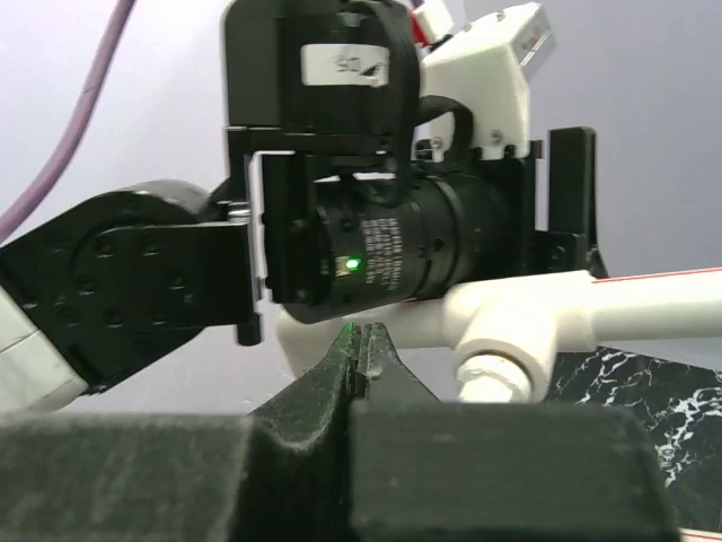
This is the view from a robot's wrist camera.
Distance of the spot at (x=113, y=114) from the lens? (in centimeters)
53.1 cm.

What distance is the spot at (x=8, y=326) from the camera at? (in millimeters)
That's 164 mm.

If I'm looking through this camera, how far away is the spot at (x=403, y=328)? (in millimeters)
It's about 235 mm away.

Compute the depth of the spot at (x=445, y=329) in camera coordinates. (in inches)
8.8 in, roughly.

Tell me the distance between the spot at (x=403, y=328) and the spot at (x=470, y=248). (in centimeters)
I'd say 5.1 cm.

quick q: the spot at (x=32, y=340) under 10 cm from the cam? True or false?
false

